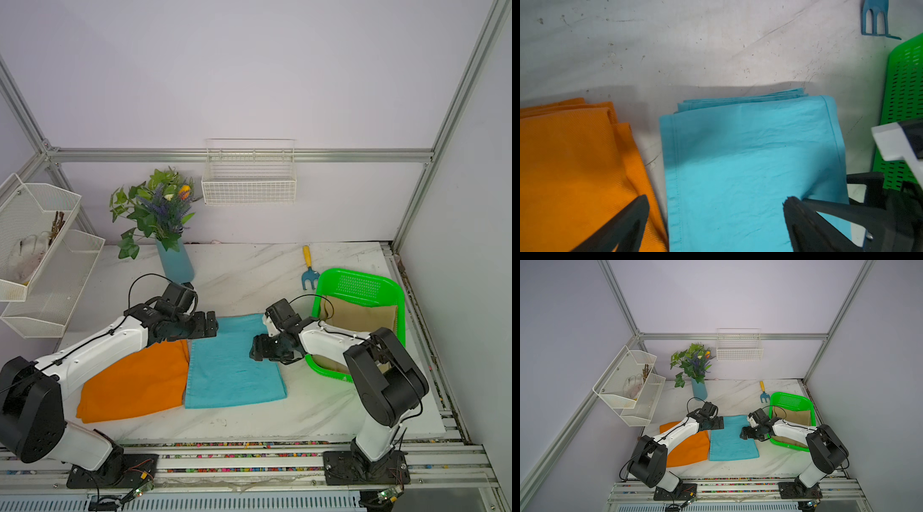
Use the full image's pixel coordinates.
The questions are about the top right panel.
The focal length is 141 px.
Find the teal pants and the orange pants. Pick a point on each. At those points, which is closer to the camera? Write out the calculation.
Teal pants: at (737, 163), depth ≈ 16.6 cm
Orange pants: at (574, 163), depth ≈ 12.2 cm
Depths: 12.2 < 16.6
Answer: orange pants
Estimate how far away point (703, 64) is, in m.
0.19
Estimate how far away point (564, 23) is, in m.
0.15
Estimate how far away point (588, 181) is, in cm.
12.5
